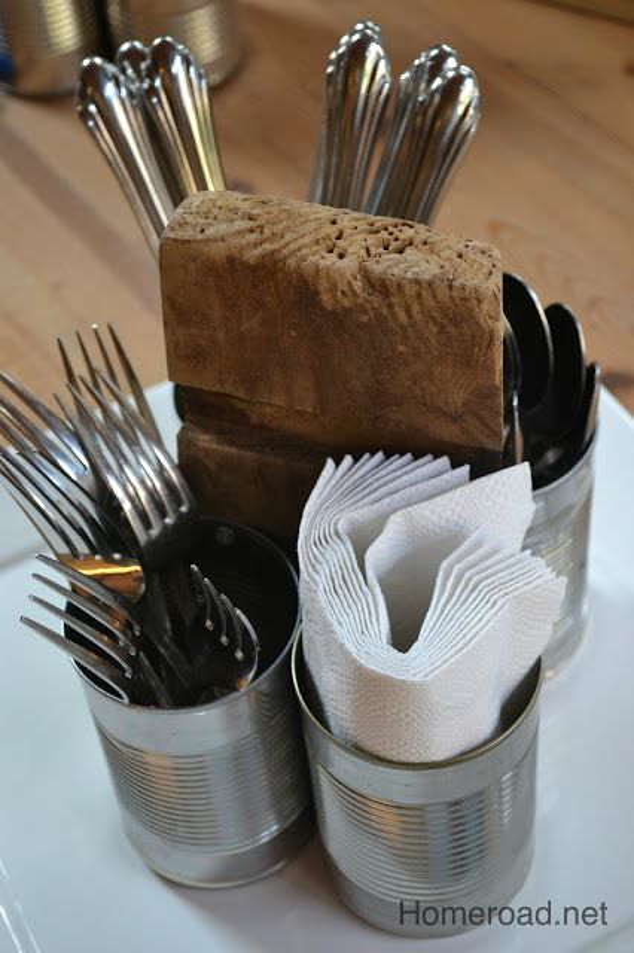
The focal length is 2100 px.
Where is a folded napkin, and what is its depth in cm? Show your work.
Position in the image: (420, 602)
Edges: (417, 760), (423, 459)
Span in the image = sqrt((423 - 417)**2 + (760 - 459)**2) = 301 px
True span ~ 9.3 cm
Distance from the camera = focal length * true span / span in the image = 2100 * 9.3 / 301 = 64.9 cm
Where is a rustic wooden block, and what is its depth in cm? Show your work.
Position in the image: (322, 344)
Edges: (167, 344), (500, 347)
Span in the image = sqrt((500 - 167)**2 + (347 - 344)**2) = 333 px
True span ~ 11.0 cm
Distance from the camera = focal length * true span / span in the image = 2100 * 11.0 / 333 = 69.4 cm
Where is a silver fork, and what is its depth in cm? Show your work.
Position in the image: (134, 471)
Edges: (82, 377), (174, 559)
Span in the image = sqrt((174 - 82)**2 + (559 - 377)**2) = 204 px
True span ~ 7.1 cm
Distance from the camera = focal length * true span / span in the image = 2100 * 7.1 / 204 = 73.1 cm
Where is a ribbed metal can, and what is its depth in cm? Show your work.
Position in the image: (218, 749)
Edges: (191, 883), (256, 535)
Span in the image = sqrt((256 - 191)**2 + (883 - 535)**2) = 354 px
True span ~ 12.1 cm
Distance from the camera = focal length * true span / span in the image = 2100 * 12.1 / 354 = 71.8 cm
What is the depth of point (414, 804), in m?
0.67
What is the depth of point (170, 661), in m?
0.71
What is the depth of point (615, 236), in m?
1.06
